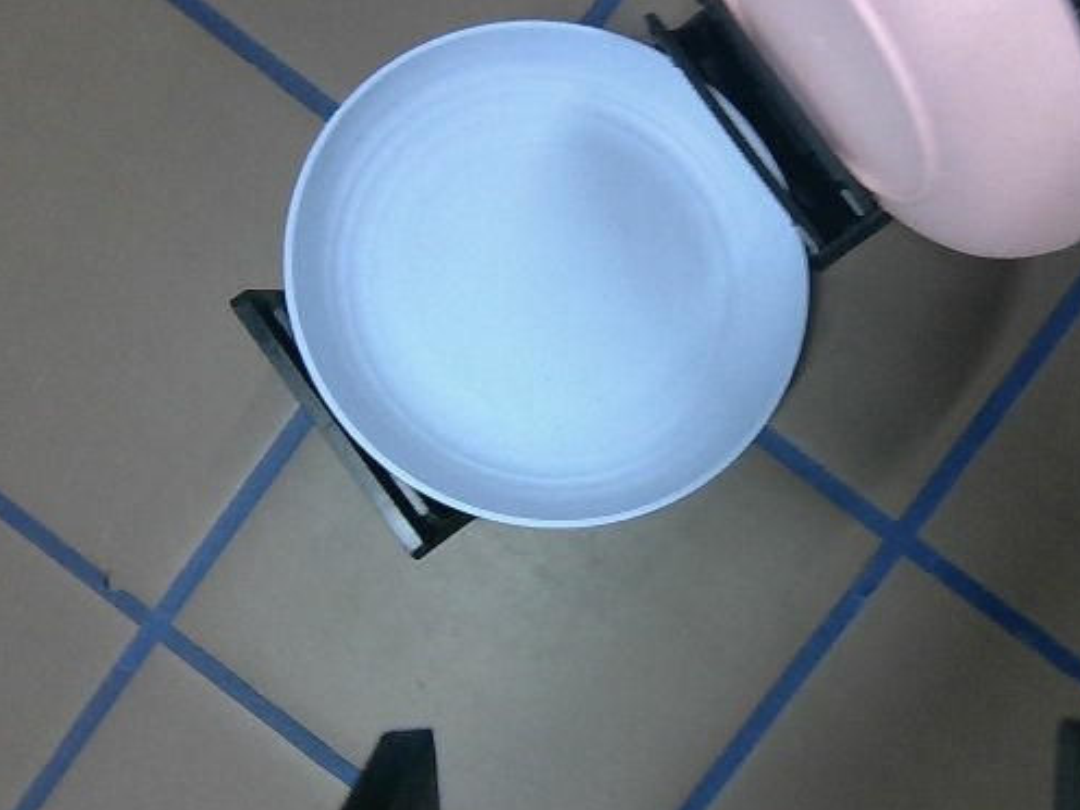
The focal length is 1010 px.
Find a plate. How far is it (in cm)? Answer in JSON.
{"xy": [547, 281], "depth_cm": 39.0}
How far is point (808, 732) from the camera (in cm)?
40.4
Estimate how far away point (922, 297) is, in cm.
39.1
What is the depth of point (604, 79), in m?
0.375
